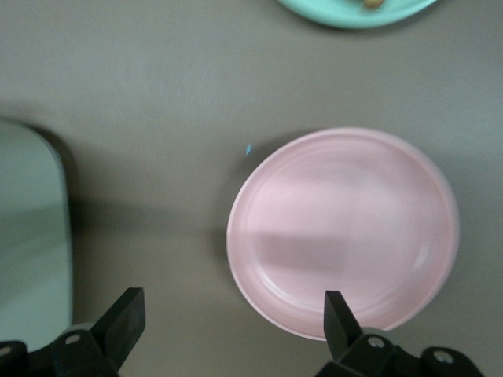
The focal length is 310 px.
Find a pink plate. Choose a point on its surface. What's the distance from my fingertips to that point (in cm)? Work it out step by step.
Where the fingertips would meet: pixel (234, 307), depth ≈ 16.4 cm
Pink plate: pixel (346, 211), depth ≈ 29.1 cm
Ahead = object depth - fingertip depth = 29.1 - 16.4 = 12.7 cm
Right of the fingertips ≈ 9.9 cm
Down from the fingertips ≈ -4.3 cm
Total distance = √(ahead² + right² + down²) = √(12.7² + 9.9² + (-4.3)²) = 16.7 cm
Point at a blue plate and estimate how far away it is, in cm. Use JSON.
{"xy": [341, 13], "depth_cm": 24.4}
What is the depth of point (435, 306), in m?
0.311
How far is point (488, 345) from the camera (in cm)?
31.8
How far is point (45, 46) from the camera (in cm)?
26.8
